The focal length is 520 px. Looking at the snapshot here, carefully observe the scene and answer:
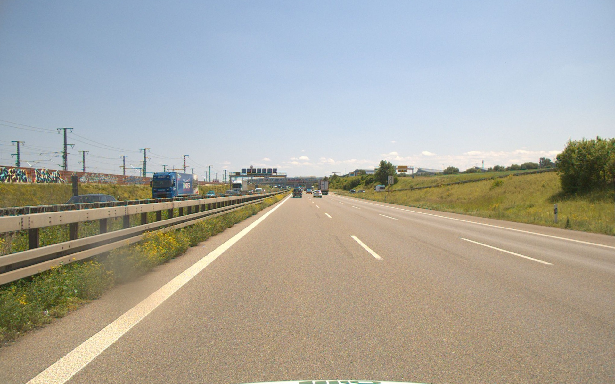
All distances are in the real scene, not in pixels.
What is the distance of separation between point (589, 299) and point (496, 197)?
43107mm

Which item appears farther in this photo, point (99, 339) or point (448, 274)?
point (448, 274)

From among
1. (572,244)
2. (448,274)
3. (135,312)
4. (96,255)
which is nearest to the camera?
(135,312)

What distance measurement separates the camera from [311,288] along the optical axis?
809 cm

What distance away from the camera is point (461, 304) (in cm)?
707

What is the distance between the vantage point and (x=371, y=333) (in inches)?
219

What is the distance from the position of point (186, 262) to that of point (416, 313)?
5891mm

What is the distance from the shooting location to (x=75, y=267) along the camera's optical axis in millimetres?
7314

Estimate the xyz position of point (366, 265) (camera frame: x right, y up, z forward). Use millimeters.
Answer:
(1120, -1514, 10746)

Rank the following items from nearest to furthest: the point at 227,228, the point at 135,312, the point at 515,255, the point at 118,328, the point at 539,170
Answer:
the point at 118,328 < the point at 135,312 < the point at 515,255 < the point at 227,228 < the point at 539,170

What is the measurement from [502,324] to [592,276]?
4.83 m

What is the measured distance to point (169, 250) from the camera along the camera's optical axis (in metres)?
10.8

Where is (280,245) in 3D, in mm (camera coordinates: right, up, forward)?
(-878, -1491, 14145)

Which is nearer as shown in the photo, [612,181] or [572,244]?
[572,244]

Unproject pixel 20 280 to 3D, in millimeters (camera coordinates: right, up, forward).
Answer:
(-3747, -1120, 6649)

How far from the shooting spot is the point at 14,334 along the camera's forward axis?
5238 mm

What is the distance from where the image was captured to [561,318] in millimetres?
6290

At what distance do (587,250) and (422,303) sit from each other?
9.26 metres

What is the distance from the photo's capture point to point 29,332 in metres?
5.49

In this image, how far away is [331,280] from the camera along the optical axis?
8.94 m

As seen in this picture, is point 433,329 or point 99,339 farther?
point 433,329

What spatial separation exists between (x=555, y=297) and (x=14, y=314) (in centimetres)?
709

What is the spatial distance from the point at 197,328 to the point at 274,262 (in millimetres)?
5354
